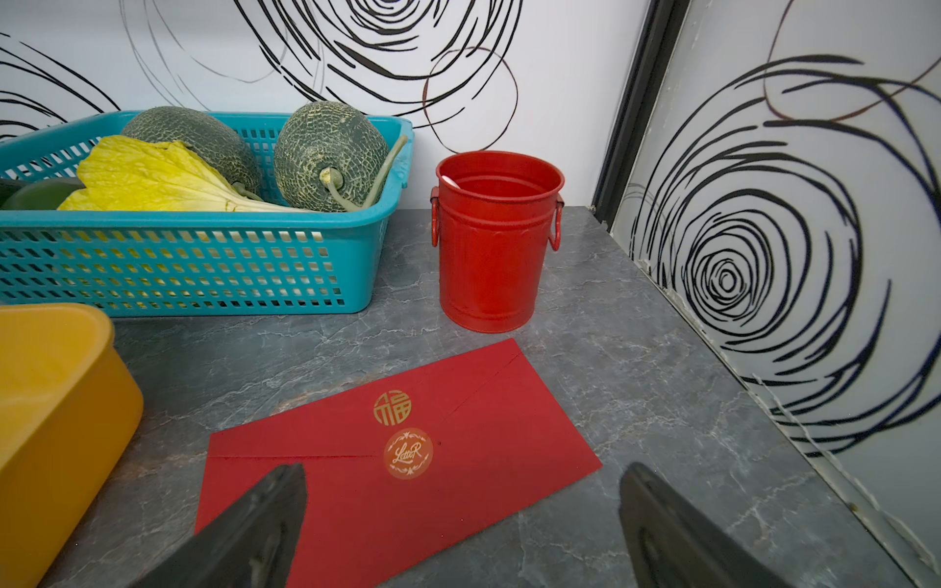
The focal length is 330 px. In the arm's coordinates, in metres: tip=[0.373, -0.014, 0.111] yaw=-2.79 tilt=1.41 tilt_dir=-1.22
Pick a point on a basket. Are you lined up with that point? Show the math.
Basket: pixel (203, 274)
Going straight down, the gripper lands: below the picture
Gap right in the picture ≈ -0.196 m
Gap up in the picture ≈ 0.158 m
Picture right, in the arm's axes = (cos(yaw), sin(yaw)) = (cos(-2.79), sin(-2.79)) = (-0.939, -0.344)
Picture up, in the arm's axes = (-sin(yaw), cos(yaw)) = (0.344, -0.939)
Move = gap right × picture right + gap up × picture up = -0.196 × (-0.939, -0.344) + 0.158 × (0.344, -0.939) = (0.238, -0.081) m
New position = tip + move = (0.373, -0.014) + (0.238, -0.081) = (0.611, -0.095) m
Distance to move = √(0.238² + (-0.081)²) = 0.251 m
Lined up (within 0.02 m)? 0.251 ≥ 0.02, so no
